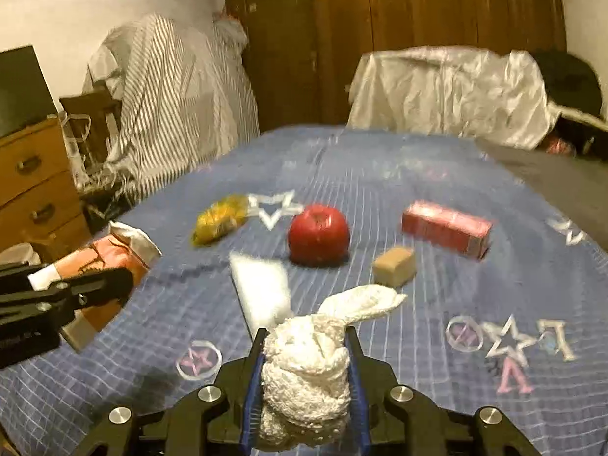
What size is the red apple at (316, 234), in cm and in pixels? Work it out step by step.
True span ≈ 7.2 cm
Opposite edges: (287, 234), (350, 234)
Span in pixels = 350 - 287 = 63 px
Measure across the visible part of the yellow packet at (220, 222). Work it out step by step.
True span ≈ 4.9 cm
Opposite edges: (211, 205), (227, 234)
Span in pixels = sqrt((227 - 211)^2 + (234 - 205)^2) = 33 px
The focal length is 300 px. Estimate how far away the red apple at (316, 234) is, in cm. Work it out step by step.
Distance from the camera = focal length * true span / span in pixels = 300 * 7.2 / 63 = 34.3 cm
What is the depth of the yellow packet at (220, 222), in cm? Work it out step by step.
Distance from the camera = focal length * true span / span in pixels = 300 * 4.9 / 33 = 44.5 cm
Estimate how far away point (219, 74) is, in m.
1.66
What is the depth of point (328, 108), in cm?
189.2
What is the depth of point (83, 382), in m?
0.20
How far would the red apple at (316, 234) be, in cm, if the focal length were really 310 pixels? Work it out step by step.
Distance from the camera = focal length * true span / span in pixels = 310 * 7.2 / 63 = 35.4 cm
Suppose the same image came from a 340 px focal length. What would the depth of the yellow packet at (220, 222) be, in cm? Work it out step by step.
Distance from the camera = focal length * true span / span in pixels = 340 * 4.9 / 33 = 50.5 cm
